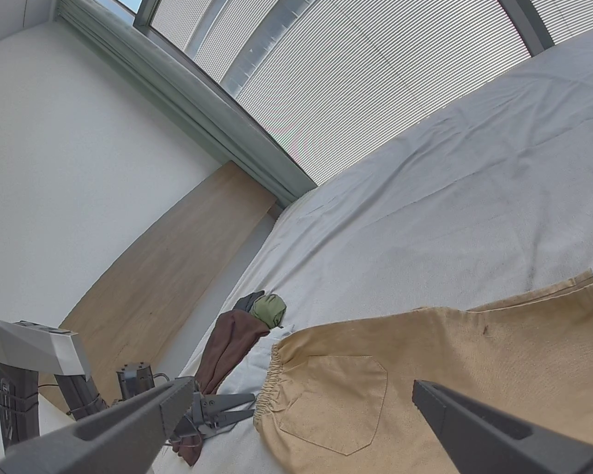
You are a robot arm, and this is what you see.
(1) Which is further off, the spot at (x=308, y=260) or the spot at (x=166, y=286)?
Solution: spot at (x=166, y=286)
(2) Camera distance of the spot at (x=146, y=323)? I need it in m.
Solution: 0.822
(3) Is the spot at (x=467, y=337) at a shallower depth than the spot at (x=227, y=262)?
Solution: Yep
